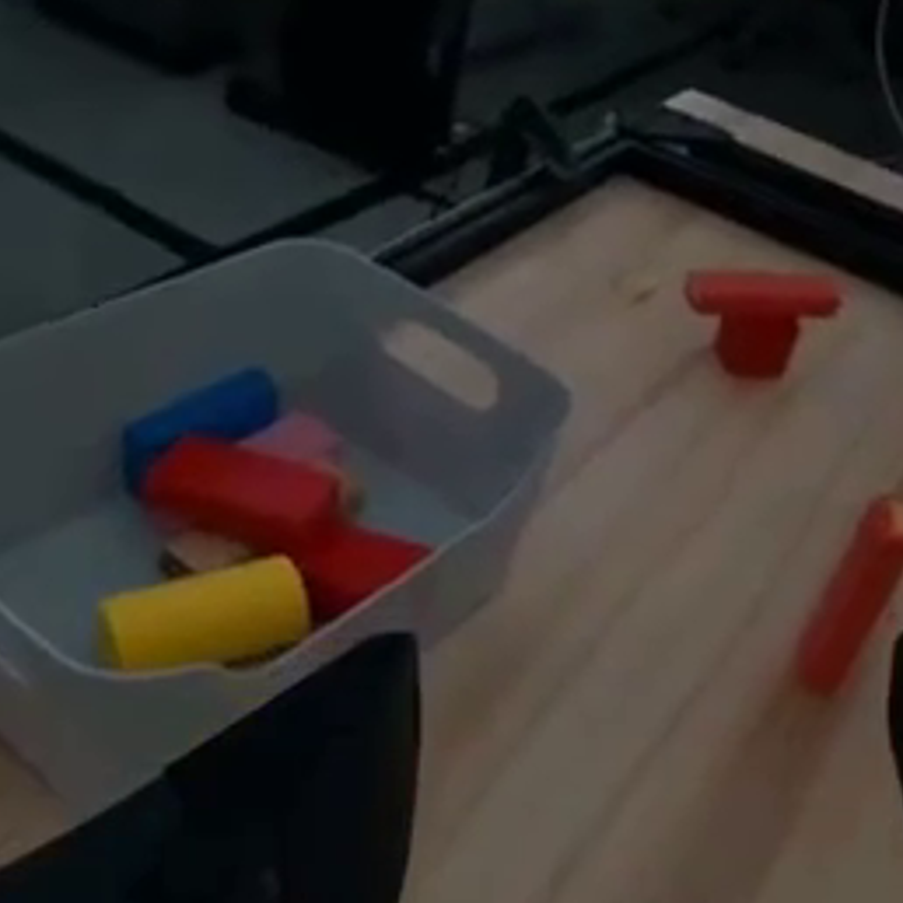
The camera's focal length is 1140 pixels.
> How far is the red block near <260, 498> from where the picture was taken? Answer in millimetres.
approximately 387 millimetres
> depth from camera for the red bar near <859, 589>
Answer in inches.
approximately 15 inches
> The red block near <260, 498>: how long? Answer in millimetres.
approximately 68 millimetres
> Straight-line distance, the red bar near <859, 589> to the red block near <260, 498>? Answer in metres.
approximately 0.21 metres
